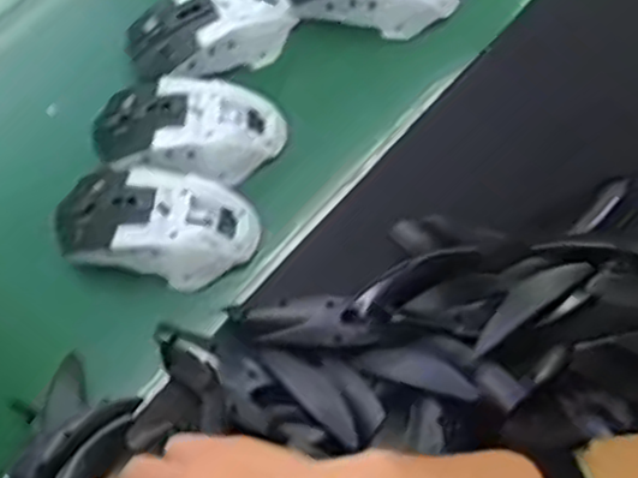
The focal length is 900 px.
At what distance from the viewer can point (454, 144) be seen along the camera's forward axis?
2.510 ft

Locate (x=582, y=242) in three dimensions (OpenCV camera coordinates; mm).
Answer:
(145, 2, 501)

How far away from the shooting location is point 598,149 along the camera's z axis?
2.368 ft

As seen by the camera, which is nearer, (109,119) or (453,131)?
(109,119)

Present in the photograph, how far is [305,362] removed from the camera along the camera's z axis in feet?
1.57

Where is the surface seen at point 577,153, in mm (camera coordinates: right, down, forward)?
(208, -69, 730)

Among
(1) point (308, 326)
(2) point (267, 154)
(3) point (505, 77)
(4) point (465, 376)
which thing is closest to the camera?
(4) point (465, 376)

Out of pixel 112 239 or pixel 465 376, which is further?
pixel 112 239

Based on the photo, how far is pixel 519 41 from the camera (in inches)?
28.42

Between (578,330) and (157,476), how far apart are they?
0.778ft

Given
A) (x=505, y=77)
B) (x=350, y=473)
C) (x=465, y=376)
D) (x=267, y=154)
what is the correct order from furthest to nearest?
(x=505, y=77)
(x=267, y=154)
(x=465, y=376)
(x=350, y=473)

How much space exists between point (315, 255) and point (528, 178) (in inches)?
7.94

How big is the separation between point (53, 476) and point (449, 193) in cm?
45.1

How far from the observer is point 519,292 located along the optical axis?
18.58 inches

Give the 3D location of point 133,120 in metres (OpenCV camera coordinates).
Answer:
(-0.114, -0.073, 0.554)

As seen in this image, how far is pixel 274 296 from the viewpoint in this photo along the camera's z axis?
0.82 m

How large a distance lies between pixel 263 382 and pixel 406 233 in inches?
4.40

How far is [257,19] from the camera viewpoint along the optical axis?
1.927 feet

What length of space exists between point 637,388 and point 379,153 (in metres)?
0.22

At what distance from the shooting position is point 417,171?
784 millimetres

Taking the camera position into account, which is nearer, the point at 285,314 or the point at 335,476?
the point at 335,476

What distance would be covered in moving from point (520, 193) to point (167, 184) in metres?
0.36

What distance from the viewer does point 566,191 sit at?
29.65 inches
